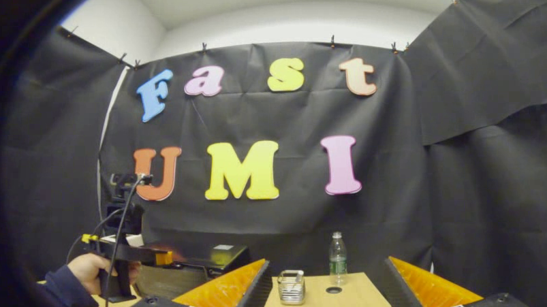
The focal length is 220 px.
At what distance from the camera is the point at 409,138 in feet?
3.11

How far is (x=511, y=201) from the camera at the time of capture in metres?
0.36

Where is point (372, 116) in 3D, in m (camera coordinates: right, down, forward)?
(0.486, -0.223, 1.012)

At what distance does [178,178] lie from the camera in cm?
105.3

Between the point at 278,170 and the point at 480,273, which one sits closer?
the point at 480,273

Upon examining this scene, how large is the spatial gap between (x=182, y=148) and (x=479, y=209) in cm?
138.1

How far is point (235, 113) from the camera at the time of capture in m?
1.15

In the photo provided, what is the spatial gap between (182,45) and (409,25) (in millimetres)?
1978

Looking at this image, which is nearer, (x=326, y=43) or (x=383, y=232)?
(x=383, y=232)

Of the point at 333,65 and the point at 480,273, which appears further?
the point at 333,65

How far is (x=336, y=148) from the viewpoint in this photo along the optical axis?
1.01m

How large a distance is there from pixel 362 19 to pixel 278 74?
1.04 metres

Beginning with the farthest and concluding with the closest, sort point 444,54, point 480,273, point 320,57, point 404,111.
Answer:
point 320,57
point 404,111
point 444,54
point 480,273

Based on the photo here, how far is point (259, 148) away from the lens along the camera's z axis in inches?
42.37

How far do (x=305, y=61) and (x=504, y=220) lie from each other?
1.33 metres

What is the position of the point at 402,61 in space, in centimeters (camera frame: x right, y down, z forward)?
(76.3, -70.3, 111.0)

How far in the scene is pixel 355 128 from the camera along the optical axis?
1.02 m

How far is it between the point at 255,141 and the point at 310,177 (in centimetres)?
33.8

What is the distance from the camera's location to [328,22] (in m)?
1.39

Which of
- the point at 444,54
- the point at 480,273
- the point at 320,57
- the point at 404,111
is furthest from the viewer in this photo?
the point at 320,57

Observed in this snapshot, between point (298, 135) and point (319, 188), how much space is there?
12.40 inches

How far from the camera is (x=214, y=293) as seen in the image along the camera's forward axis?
93 mm

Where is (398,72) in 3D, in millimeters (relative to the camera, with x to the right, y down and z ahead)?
(709, -589, 1090)
